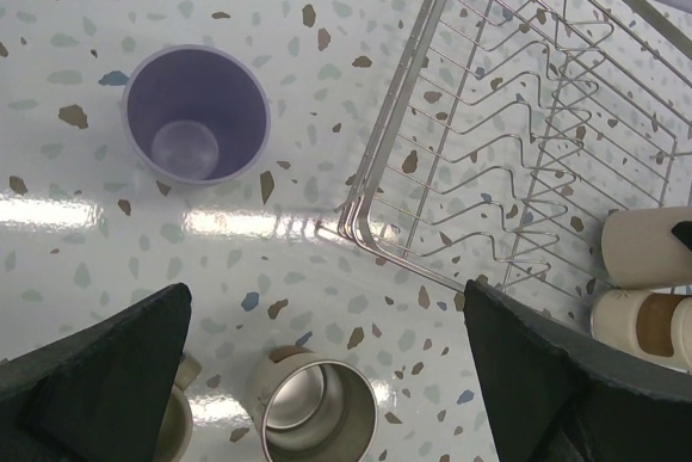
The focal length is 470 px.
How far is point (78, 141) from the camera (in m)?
0.321
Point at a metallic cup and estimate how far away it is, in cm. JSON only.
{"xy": [310, 405], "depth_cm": 37.0}
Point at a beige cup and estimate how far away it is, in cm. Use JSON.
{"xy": [174, 435], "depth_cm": 29.5}
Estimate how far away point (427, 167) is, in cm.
43.6
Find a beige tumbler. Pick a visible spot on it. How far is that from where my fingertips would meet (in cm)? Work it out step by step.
Where the fingertips would meet: at (327, 289), depth ≈ 14.8 cm
Beige tumbler: at (644, 257), depth ≈ 45.3 cm
Ahead = object depth − fingertip depth = 45.3 − 14.8 = 30.5 cm
Right of the fingertips ≈ 29.4 cm
Down from the fingertips ≈ 1.9 cm
Total distance = √(ahead² + right² + down²) = √(30.5² + 29.4² + 1.9²) = 42.4 cm
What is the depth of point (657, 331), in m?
0.414
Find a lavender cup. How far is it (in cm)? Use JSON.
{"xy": [196, 110], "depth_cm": 33.7}
